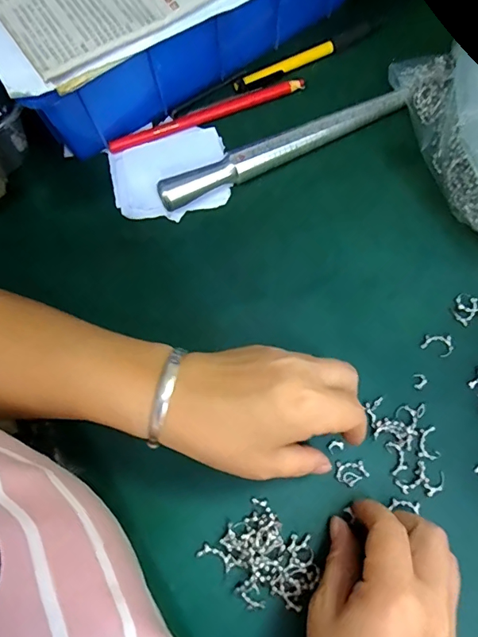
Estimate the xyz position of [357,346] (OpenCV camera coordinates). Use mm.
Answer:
(84, 20, 314)

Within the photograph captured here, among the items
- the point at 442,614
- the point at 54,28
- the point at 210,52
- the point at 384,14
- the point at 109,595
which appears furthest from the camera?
the point at 384,14

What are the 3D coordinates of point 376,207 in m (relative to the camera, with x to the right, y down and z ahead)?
(0.105, -0.084, 0.339)

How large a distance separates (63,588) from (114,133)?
0.302 meters

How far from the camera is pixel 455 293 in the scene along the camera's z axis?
1.063 ft

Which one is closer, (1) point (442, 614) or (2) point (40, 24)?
(1) point (442, 614)

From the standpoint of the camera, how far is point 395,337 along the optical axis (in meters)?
0.317

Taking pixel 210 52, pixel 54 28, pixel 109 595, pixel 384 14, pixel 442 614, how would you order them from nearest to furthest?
pixel 109 595 → pixel 442 614 → pixel 54 28 → pixel 210 52 → pixel 384 14

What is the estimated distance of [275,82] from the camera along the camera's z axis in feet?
1.194

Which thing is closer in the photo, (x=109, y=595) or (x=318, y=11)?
(x=109, y=595)

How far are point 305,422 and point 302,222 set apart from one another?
0.169 meters

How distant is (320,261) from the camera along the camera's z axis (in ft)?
1.080

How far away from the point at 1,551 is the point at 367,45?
1.407 ft

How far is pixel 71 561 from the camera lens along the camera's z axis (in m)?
0.178

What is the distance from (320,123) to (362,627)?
0.321 meters

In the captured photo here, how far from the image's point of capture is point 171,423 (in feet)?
0.734

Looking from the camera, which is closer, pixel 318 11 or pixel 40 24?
pixel 40 24

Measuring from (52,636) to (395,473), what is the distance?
0.716 ft

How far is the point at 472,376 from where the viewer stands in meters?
0.312

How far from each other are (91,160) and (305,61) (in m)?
0.193

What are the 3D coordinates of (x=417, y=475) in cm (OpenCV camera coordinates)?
(11.8, 10.4, 29.4)

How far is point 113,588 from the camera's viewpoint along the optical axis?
0.621ft

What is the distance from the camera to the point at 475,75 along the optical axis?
25.8cm
